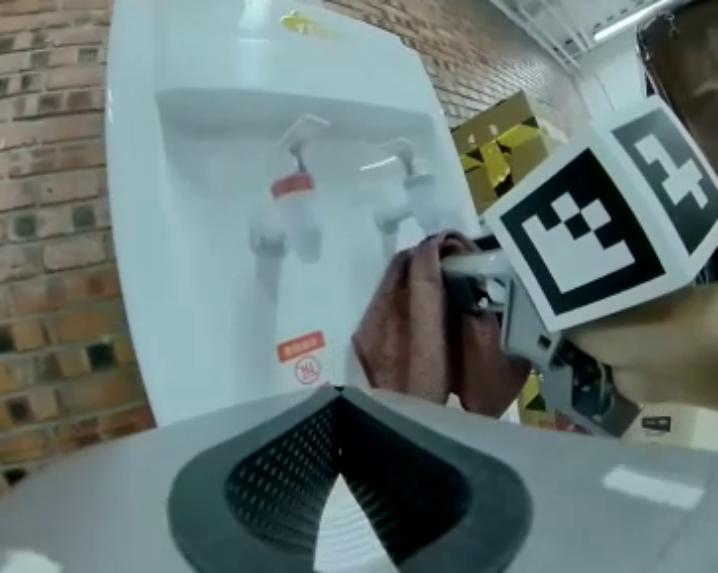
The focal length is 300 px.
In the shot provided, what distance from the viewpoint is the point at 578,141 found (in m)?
0.087

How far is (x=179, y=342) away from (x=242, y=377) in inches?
2.08

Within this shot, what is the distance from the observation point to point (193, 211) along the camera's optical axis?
0.156 m

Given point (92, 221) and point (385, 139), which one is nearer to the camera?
point (385, 139)

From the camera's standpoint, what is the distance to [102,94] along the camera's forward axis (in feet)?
1.257

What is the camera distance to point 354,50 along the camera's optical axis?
0.206 metres

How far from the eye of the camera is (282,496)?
7.8 cm

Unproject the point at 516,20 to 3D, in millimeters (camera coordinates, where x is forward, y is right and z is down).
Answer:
(2106, 1645, -2551)

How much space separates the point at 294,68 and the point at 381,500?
9.43 inches

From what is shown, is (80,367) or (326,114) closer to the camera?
(326,114)

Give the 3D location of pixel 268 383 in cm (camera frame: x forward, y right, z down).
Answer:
(18.1, -5.5, 6.2)

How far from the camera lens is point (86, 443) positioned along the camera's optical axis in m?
0.365

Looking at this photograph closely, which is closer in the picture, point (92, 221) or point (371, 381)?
point (371, 381)

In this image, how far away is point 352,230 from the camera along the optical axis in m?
0.231

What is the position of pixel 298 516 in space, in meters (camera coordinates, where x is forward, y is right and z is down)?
(0.086, -0.018, 0.076)

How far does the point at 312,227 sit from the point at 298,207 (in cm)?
1.3

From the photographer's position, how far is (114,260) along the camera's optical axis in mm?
415

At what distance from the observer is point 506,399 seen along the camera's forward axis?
0.212 meters

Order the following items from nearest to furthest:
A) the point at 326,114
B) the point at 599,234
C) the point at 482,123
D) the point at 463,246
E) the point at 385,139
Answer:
the point at 599,234 < the point at 326,114 < the point at 463,246 < the point at 385,139 < the point at 482,123

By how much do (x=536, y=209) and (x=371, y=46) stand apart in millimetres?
225

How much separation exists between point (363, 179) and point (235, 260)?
0.131 meters

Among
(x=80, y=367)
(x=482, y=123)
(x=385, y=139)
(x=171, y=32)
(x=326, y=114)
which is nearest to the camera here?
(x=171, y=32)

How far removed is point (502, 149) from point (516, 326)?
689 millimetres
